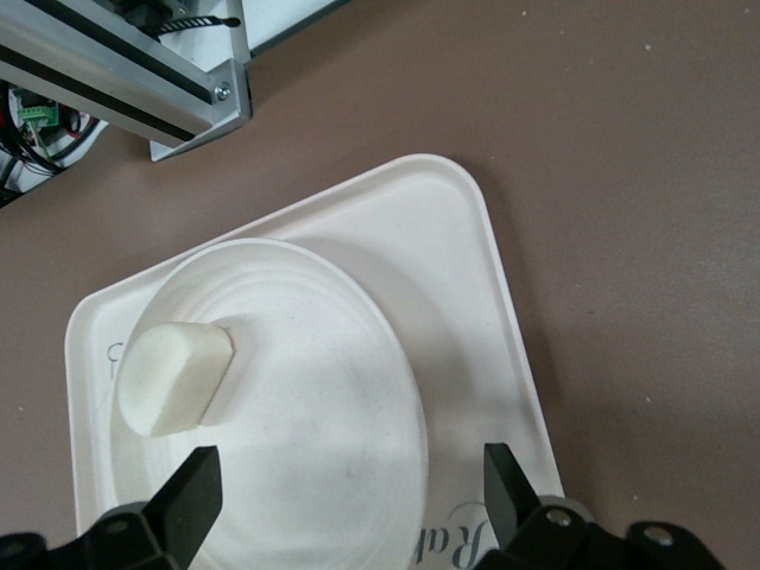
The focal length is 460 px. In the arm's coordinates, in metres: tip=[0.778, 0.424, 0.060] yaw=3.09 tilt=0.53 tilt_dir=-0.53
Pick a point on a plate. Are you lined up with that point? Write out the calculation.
Plate: pixel (315, 422)
Spot straight below the gripper: (409, 430)
Error right in the picture ≈ -0.052 m
Error up in the picture ≈ 0.000 m
Picture right, in the arm's axes = (cos(yaw), sin(yaw)) = (cos(3.09), sin(3.09)) = (-0.999, 0.052)
Picture up, in the arm's axes = (-sin(yaw), cos(yaw)) = (-0.052, -0.999)
Move = error right × picture right + error up × picture up = -0.052 × (-0.999, 0.052) + 0.000 × (-0.052, -0.999) = (0.052, -0.003) m
Goal = tip + move = (0.778, 0.424) + (0.052, -0.003) = (0.830, 0.421) m
Distance to move = √(0.052² + (-0.003)²) = 0.052 m
Lined up (within 0.02 m)? 0.052 ≥ 0.02, so no
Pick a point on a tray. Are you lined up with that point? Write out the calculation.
Tray: pixel (405, 226)
Spot straight below the gripper: (409, 430)
Error right in the picture ≈ 0.000 m
Error up in the picture ≈ 0.095 m
Picture right, in the arm's axes = (cos(yaw), sin(yaw)) = (cos(3.09), sin(3.09)) = (-0.999, 0.052)
Picture up, in the arm's axes = (-sin(yaw), cos(yaw)) = (-0.052, -0.999)
Move = error right × picture right + error up × picture up = 0.000 × (-0.999, 0.052) + 0.095 × (-0.052, -0.999) = (-0.005, -0.095) m
Goal = tip + move = (0.778, 0.424) + (-0.005, -0.095) = (0.773, 0.329) m
Distance to move = √((-0.005)² + (-0.095)²) = 0.095 m
Lined up (within 0.02 m)? 0.095 ≥ 0.02, so no
